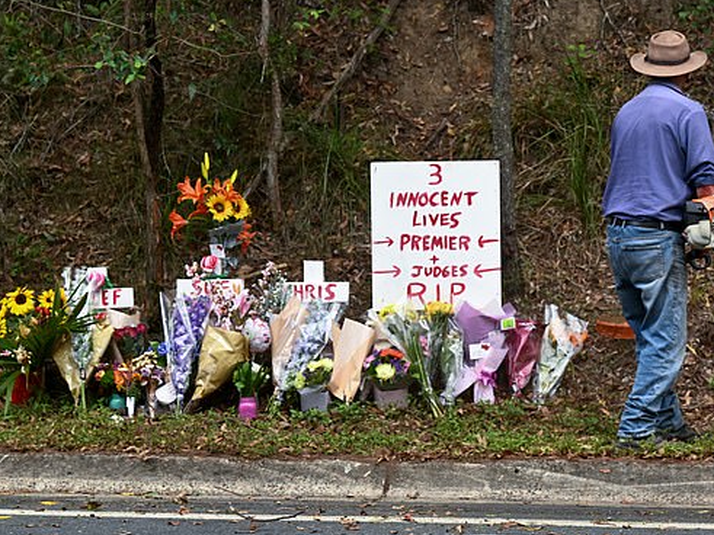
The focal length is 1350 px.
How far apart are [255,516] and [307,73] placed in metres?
5.74

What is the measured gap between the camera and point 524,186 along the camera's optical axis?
996 centimetres

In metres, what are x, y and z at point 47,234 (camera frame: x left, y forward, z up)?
(2.36, 10.34, 0.25)

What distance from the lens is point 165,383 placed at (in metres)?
8.06

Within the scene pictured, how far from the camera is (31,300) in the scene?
824cm

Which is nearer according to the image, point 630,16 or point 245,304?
point 245,304

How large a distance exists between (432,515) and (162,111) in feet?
13.4

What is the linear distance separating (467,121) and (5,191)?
3673mm

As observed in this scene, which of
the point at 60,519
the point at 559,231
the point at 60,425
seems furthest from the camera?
the point at 559,231

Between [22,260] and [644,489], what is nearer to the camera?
[644,489]

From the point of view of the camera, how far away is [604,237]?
31.2ft

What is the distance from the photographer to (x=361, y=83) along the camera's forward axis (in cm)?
1107

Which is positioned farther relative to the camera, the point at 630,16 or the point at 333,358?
the point at 630,16

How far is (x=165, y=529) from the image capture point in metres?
5.75

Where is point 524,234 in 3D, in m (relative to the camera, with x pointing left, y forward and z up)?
(-1.20, 9.68, 0.24)

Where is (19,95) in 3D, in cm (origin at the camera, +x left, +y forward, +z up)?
(284, 1143, 145)

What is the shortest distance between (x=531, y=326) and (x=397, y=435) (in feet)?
4.34

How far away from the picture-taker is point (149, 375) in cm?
802

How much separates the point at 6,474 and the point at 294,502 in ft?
5.08

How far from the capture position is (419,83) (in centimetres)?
1105

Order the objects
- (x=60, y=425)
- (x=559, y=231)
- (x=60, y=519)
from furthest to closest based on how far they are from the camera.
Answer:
(x=559, y=231) > (x=60, y=425) > (x=60, y=519)

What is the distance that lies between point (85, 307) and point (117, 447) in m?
1.52

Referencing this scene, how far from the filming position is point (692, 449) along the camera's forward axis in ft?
21.5
